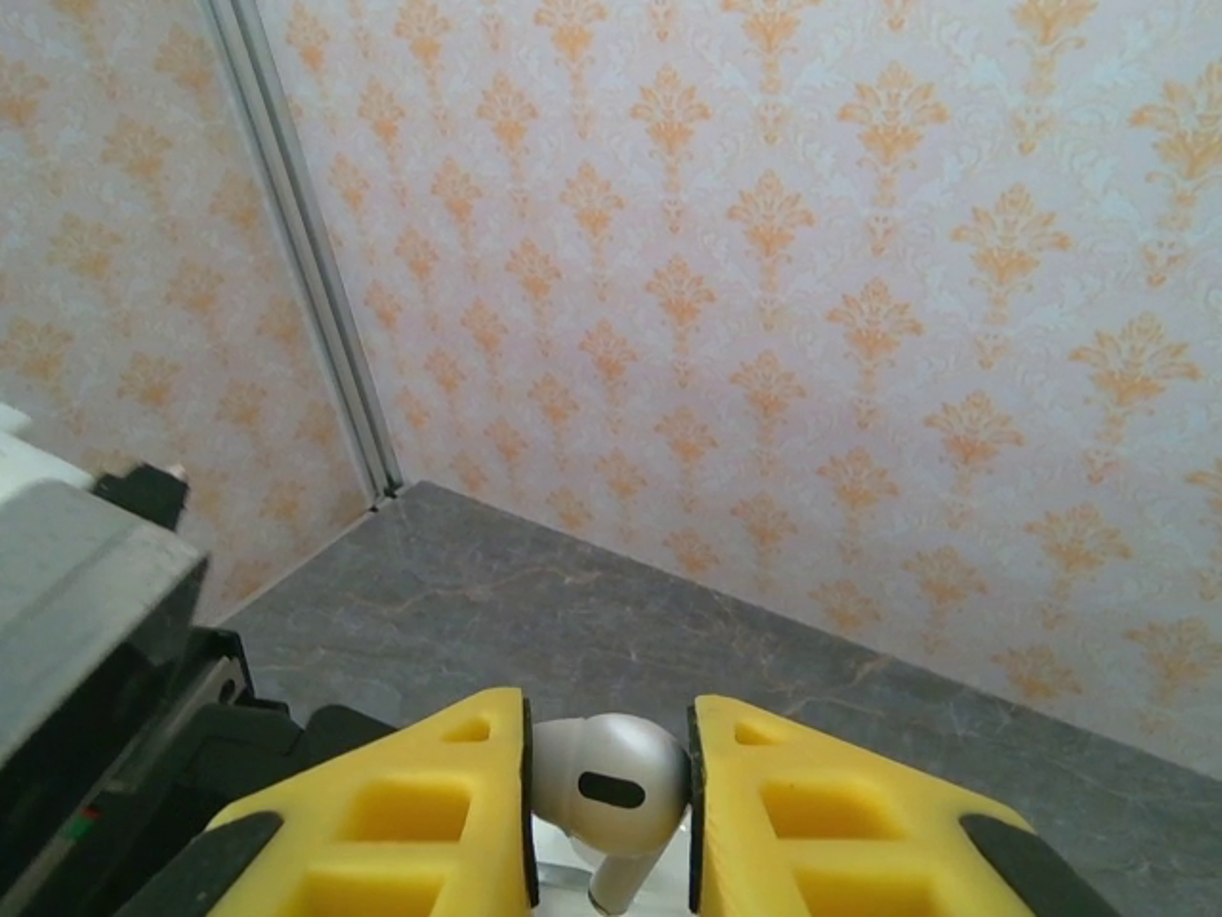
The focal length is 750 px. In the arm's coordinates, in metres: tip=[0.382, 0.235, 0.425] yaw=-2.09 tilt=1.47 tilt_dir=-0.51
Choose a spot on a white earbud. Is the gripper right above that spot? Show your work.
White earbud: pixel (608, 774)
Going straight down, the gripper lands at: (621, 733)
Gap right in the picture ≈ -0.001 m
Gap up in the picture ≈ -0.009 m
Picture right, in the arm's axes = (cos(yaw), sin(yaw)) = (cos(-2.09), sin(-2.09)) = (-0.496, -0.868)
Picture up, in the arm's axes = (-sin(yaw), cos(yaw)) = (0.868, -0.496)
Move = gap right * picture right + gap up * picture up = -0.001 * (-0.496, -0.868) + (-0.009) * (0.868, -0.496) = (-0.007, 0.005) m
New position = tip + move = (0.382, 0.235) + (-0.007, 0.005) = (0.375, 0.240) m
Length of the move = sqrt((-0.007)^2 + 0.005^2) = 0.009 m
Lined up (within 0.02 m)? 0.009 < 0.02, so yes
